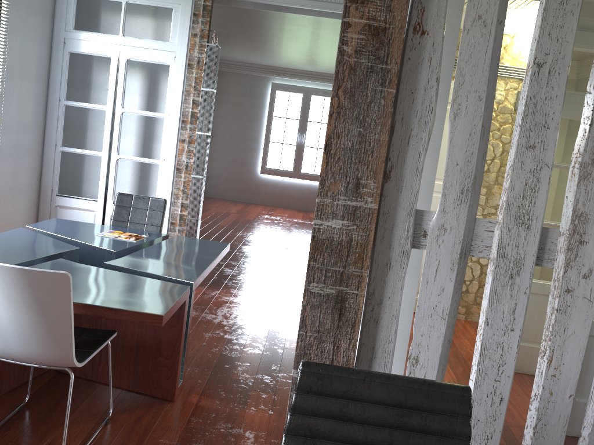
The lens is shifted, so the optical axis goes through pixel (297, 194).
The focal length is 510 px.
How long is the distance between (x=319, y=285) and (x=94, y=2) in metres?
4.58

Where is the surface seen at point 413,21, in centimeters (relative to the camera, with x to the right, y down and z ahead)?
(33, -49, 145)

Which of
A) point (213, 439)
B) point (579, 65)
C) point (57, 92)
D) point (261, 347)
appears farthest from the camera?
point (579, 65)

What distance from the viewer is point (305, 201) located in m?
11.3

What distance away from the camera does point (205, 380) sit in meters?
3.18

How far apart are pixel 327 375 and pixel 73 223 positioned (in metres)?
3.35

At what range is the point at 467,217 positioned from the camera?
151cm

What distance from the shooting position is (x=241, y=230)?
8096 mm

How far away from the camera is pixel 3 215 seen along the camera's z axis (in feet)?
14.3

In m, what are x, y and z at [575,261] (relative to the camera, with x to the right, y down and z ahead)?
(0.81, 0.20, 1.50)

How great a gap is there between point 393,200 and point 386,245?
0.45 ft

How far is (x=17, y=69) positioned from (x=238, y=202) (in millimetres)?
7159

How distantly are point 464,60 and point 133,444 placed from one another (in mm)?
2262

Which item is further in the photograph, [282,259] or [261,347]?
[282,259]

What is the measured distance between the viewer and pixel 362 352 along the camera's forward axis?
5.11ft

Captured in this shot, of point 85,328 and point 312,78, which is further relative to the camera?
point 312,78

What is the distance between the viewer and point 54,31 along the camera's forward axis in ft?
15.4

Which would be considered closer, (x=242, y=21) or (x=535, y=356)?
(x=535, y=356)

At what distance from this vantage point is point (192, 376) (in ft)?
10.5

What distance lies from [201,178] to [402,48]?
350cm

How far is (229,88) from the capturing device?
11.2 meters

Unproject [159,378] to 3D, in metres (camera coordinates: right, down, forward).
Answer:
(-0.77, 1.04, 2.89)

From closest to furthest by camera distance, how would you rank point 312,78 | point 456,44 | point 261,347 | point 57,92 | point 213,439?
1. point 456,44
2. point 213,439
3. point 261,347
4. point 57,92
5. point 312,78
